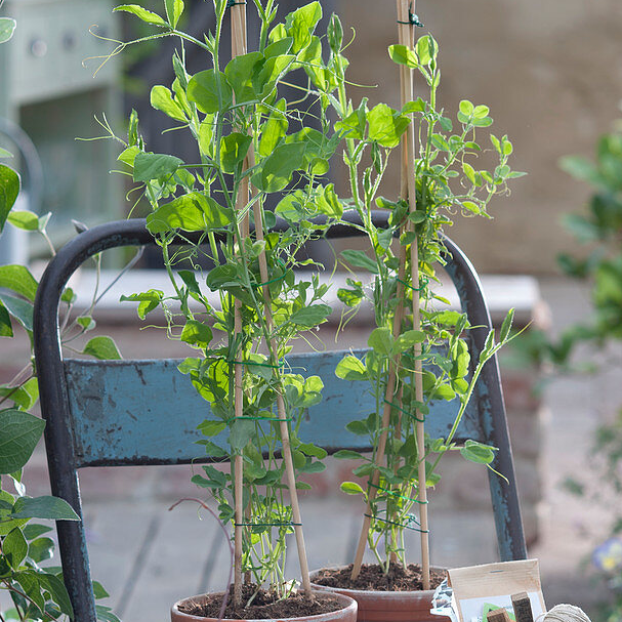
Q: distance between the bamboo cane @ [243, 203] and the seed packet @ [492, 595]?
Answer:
39.6 cm
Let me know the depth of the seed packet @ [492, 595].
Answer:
165.3 cm
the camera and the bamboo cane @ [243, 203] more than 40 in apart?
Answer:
yes
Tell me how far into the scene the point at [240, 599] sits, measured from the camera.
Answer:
163.3 cm
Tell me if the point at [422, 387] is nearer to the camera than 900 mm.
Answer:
no
